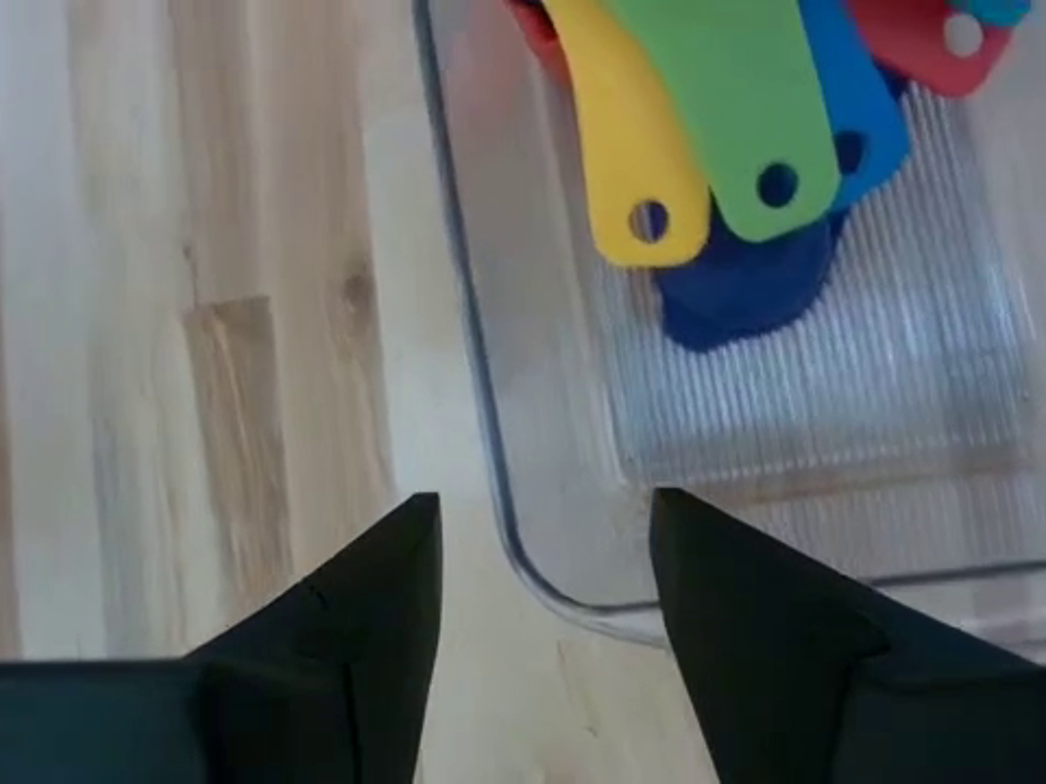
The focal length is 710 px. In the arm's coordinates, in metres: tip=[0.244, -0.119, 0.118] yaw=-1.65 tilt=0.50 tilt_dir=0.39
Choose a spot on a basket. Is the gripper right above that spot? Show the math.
Basket: pixel (504, 471)
Where the gripper would land: (607, 492)
Offset right in the image ≈ -0.035 m
Offset up in the image ≈ 0.007 m
Image right, in the arm's axes = (cos(yaw), sin(yaw)) = (cos(-1.65), sin(-1.65)) = (-0.079, -0.997)
Image up, in the arm's axes = (-sin(yaw), cos(yaw)) = (0.997, -0.079)
Move = offset right * image right + offset up * image up = -0.035 * (-0.079, -0.997) + 0.007 * (0.997, -0.079) = (0.010, 0.034) m
New position = tip + move = (0.244, -0.119) + (0.010, 0.034) = (0.254, -0.085) m
Distance to move = sqrt(0.010^2 + 0.034^2) = 0.035 m
Lined up (within 0.02 m)? 0.035 >= 0.02, so no
